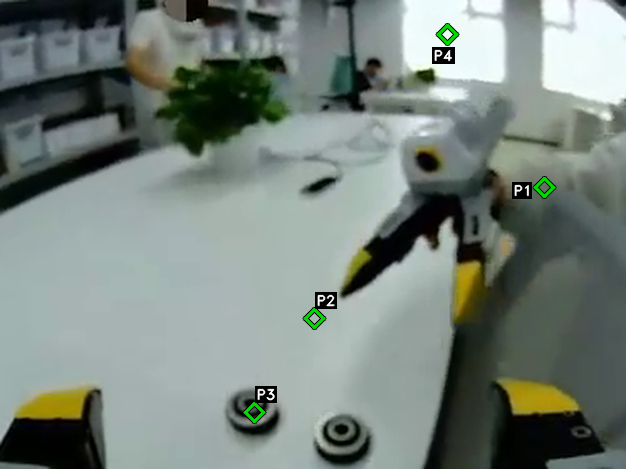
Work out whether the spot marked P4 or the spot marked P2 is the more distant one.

As for the spot marked P4 and the spot marked P2, the farther away is the spot marked P4.

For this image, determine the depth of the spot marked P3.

As far as I can tell, the spot marked P3 is 26.6 cm from the camera.

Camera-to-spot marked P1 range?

Looking through the camera, the spot marked P1 is about 31.1 cm away.

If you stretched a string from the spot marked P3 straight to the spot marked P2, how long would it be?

From the spot marked P3 to the spot marked P2 it is 15.7 cm.

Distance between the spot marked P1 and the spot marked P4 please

The 3D distance between the spot marked P1 and the spot marked P4 comes to 517.7 cm.

